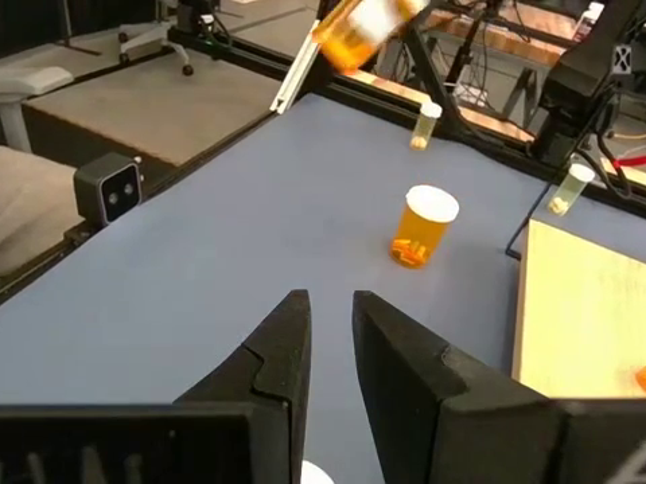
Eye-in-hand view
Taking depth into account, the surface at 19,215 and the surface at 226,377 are 0.564m apart.
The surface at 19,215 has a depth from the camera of 0.504m.
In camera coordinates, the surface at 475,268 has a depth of 0.449m.
